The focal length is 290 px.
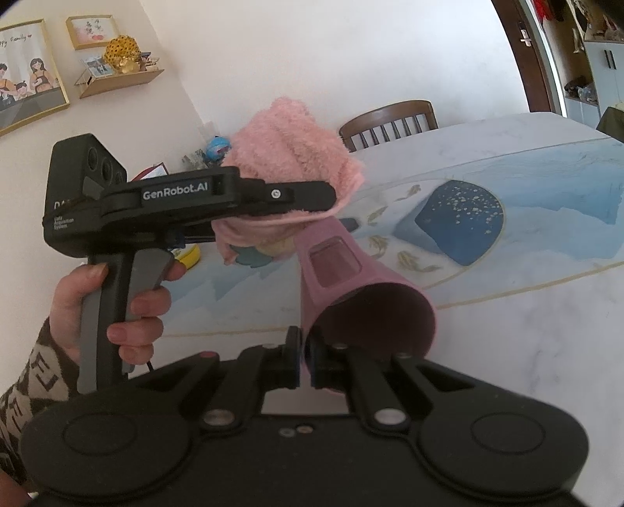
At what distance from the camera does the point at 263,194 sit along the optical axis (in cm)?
15.3

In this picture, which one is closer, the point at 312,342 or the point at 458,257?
the point at 312,342

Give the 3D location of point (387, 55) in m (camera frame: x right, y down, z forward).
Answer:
(0.370, -0.950, 1.021)

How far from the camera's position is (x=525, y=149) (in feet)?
1.084

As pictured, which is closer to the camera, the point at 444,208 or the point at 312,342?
the point at 312,342

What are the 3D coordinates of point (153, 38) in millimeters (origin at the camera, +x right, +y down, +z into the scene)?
(-837, -1262, 1064)

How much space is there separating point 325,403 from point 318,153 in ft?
0.512

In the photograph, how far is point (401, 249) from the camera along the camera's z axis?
10.84 inches

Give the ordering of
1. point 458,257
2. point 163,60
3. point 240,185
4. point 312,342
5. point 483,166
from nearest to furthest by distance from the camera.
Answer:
point 312,342 < point 240,185 < point 458,257 < point 483,166 < point 163,60

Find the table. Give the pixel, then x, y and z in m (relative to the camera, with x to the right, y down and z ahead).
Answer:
(526,311), at (0.147, 0.030, 0.151)

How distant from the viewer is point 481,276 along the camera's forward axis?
0.645 ft

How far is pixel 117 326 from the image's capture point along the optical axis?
15.2 cm

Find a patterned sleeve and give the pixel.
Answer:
[27,374]

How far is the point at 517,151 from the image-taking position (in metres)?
0.337

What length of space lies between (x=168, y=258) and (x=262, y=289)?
0.543ft

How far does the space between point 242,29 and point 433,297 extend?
152.0cm

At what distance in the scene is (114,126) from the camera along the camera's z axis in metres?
0.905

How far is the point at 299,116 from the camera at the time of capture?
0.169m

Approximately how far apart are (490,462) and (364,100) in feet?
4.672
